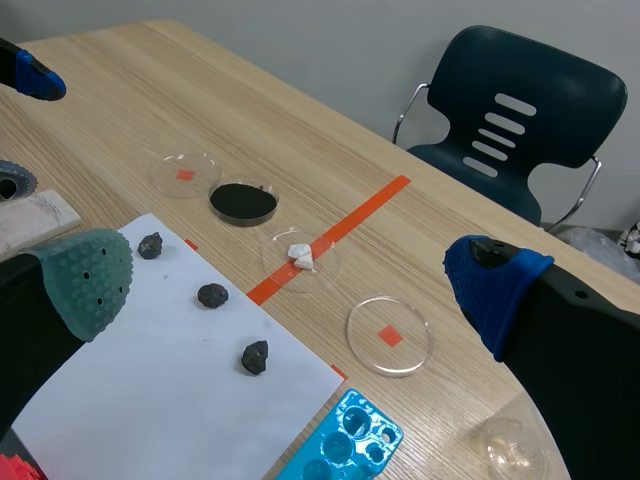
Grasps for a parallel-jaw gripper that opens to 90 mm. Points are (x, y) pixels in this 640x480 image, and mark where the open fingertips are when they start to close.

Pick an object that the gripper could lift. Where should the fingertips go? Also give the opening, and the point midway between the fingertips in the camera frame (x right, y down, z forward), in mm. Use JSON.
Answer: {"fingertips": [[139, 238], [165, 263]], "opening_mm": 47, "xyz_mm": [-189, 14, 423]}

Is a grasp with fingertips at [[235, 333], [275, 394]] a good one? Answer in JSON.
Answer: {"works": true}

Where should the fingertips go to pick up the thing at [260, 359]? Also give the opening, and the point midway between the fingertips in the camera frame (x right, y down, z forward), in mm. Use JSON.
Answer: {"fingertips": [[231, 358], [279, 360]], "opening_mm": 44, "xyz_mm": [-65, 113, 361]}

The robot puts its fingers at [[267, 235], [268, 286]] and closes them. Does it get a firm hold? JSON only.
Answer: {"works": false, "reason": "misses"}

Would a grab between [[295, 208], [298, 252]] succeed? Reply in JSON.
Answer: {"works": false, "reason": "finger_hits_object"}

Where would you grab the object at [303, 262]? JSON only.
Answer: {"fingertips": [[278, 254], [322, 263]]}

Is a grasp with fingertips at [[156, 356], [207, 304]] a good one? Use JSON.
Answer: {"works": false, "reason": "finger_hits_object"}

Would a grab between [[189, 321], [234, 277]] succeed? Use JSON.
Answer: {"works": true}

